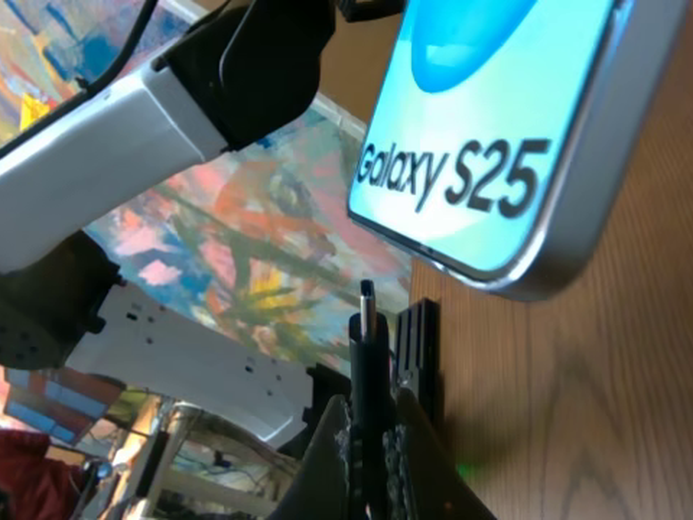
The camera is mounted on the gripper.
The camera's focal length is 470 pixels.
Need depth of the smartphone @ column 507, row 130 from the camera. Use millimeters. 54 mm
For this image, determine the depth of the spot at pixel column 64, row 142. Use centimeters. 24.5 cm
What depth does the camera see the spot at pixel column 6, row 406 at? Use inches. 81.6 in
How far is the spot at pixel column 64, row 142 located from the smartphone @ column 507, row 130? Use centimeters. 25.6 cm
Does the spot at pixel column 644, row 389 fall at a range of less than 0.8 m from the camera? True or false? true
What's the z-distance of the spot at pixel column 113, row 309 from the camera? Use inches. 14.1 in
